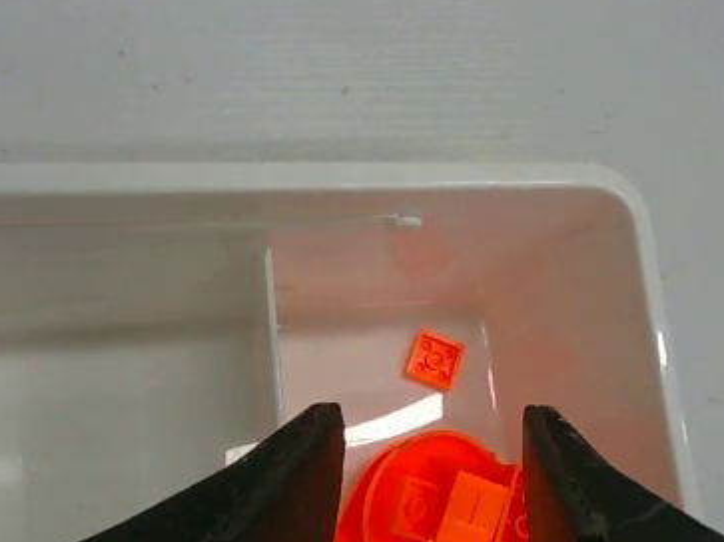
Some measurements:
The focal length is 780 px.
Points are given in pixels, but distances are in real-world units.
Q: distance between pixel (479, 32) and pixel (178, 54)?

0.113 meters

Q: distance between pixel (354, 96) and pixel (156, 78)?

0.067 meters

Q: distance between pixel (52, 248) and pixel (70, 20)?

0.127 meters

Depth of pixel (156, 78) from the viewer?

0.283 meters

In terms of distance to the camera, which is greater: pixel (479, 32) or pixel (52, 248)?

pixel (479, 32)

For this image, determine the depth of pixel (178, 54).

0.287 meters

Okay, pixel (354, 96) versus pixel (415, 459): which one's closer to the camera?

pixel (415, 459)

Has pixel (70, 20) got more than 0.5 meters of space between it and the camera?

no

